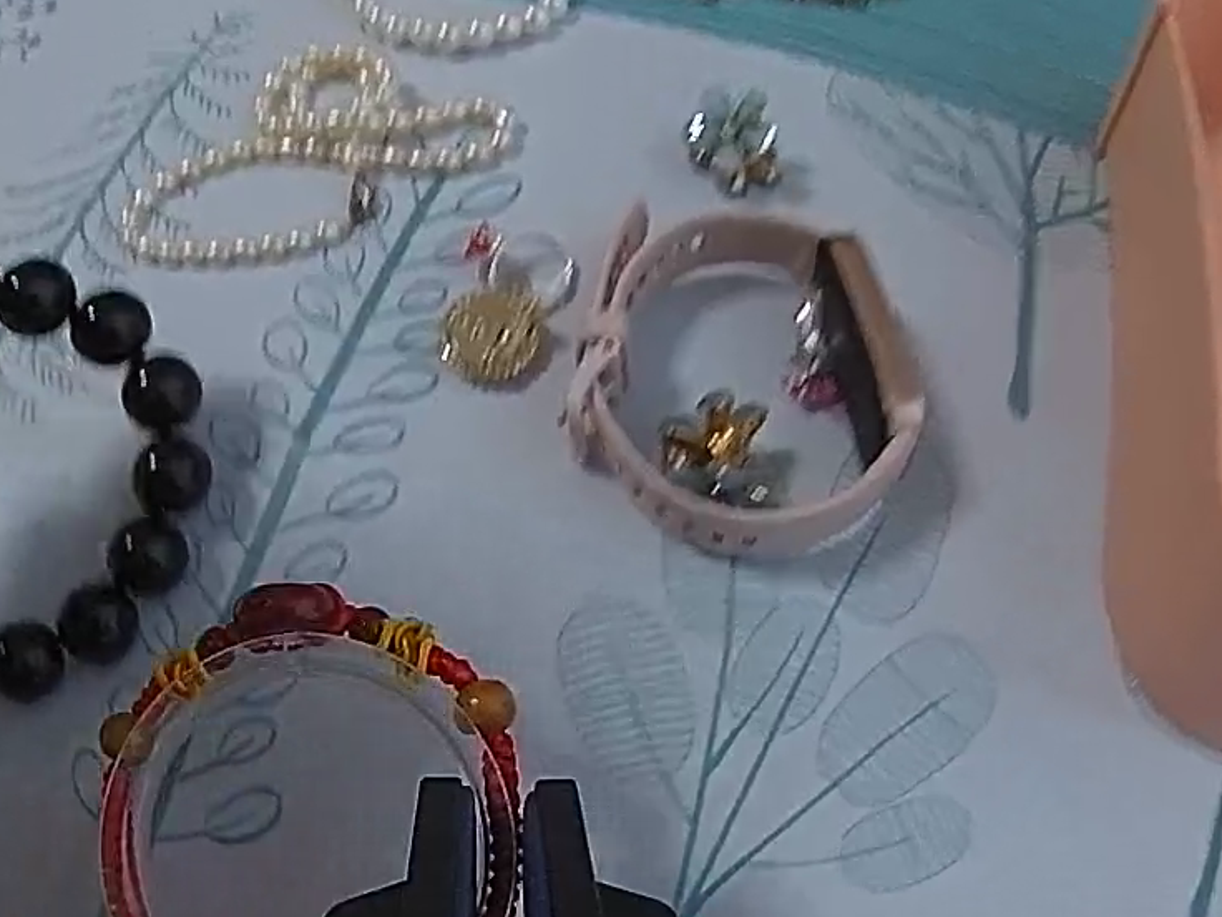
Do you know how wide the pink watch at pixel column 872, row 366 is? Measure in cm. Tell me briefly. Answer: About 6.1 cm.
Tell which is farther away: the pink watch at pixel column 872, row 366 or the small flower charm at pixel column 724, row 142. Answer in a sentence. Answer: The farther one is the small flower charm.
